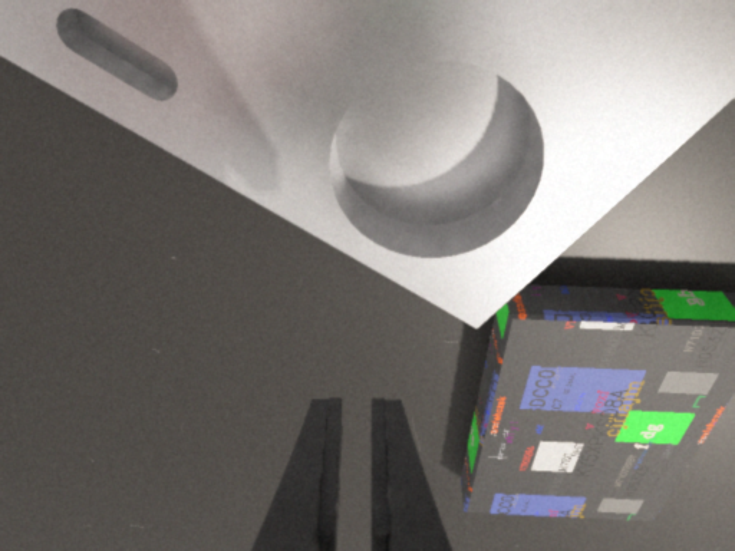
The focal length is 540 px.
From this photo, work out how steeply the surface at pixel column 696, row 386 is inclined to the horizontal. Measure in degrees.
0
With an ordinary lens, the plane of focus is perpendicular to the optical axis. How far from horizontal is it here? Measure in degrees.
37
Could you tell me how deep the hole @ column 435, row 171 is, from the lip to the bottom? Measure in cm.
1.3
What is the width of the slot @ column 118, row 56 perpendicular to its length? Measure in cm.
0.7
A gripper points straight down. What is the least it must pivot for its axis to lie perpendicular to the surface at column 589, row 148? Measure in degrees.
0
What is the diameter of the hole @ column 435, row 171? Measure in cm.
3.8
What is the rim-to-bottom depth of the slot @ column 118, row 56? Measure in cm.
0.7
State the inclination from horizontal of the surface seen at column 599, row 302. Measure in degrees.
90
